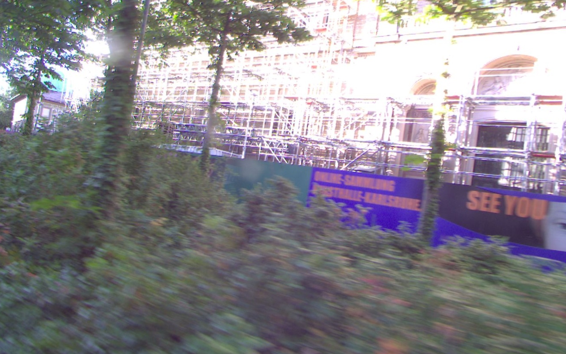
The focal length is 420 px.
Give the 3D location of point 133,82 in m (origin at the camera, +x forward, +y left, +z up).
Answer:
(3.96, 1.37, 0.83)

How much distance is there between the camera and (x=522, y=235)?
7.53 metres

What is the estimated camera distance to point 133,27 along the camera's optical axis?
3.93 metres

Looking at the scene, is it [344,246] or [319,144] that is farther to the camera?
[319,144]

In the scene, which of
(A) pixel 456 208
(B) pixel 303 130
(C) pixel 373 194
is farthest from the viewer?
(B) pixel 303 130

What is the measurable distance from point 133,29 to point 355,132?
20.2 m

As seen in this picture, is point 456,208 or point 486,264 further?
point 456,208

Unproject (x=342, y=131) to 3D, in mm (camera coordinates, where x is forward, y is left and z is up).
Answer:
(20330, -2860, 2098)

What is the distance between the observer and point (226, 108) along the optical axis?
29497mm

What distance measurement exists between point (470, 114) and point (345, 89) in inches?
304

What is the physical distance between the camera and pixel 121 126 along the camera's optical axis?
392 cm

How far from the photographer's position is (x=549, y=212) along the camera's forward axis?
24.1ft

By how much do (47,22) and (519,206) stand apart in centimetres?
913

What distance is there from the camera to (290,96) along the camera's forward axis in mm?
22493

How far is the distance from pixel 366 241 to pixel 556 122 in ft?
49.7

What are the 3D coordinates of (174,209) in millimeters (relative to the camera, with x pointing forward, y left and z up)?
(8041, 2021, -588)

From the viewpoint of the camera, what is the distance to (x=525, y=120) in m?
18.0

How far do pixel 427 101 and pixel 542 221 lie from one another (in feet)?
39.5

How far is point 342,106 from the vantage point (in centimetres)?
2246

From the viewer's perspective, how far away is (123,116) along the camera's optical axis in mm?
3874

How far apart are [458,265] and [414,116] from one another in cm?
1641

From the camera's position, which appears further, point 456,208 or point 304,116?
point 304,116

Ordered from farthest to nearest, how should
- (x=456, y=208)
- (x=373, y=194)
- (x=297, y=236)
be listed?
(x=373, y=194)
(x=456, y=208)
(x=297, y=236)
